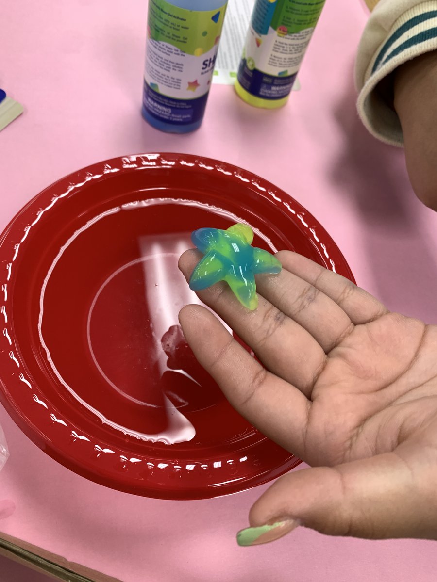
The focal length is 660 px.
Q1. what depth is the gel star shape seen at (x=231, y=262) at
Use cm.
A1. I'd say 28.5 centimeters.

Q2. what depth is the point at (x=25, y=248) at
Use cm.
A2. I'd say 30.7 centimeters.

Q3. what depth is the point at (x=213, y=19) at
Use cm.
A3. I'd say 31.4 centimeters.

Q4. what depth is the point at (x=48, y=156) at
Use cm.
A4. I'd say 37.7 centimeters.

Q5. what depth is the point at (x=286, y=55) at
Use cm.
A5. I'd say 37.6 centimeters.

